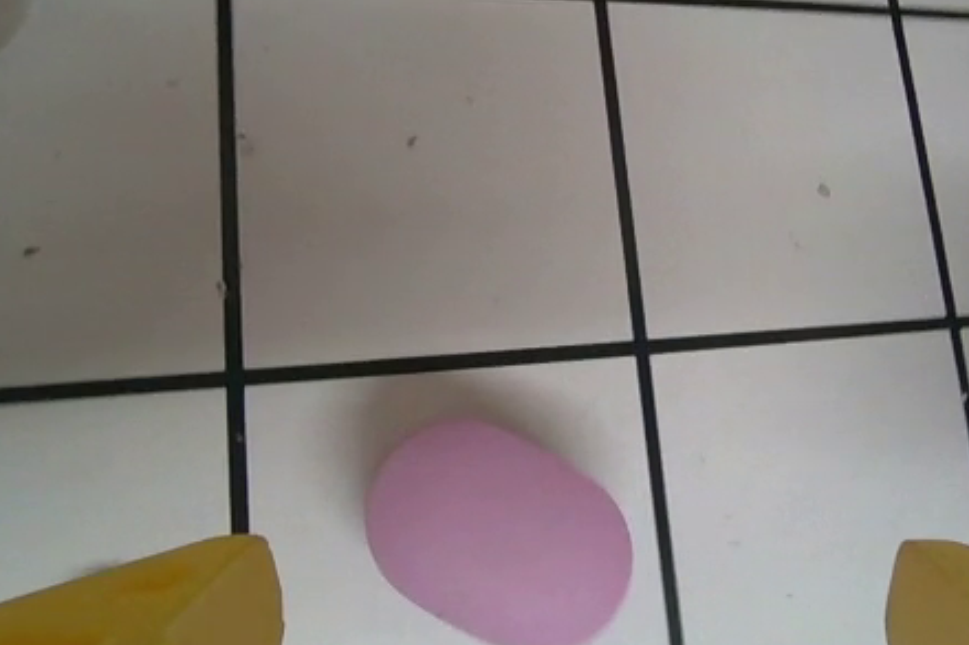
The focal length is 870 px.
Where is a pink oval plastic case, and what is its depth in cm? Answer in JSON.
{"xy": [494, 533], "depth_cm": 20.7}
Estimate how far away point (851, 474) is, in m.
0.24
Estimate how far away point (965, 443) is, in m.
0.25
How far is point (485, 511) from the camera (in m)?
0.21
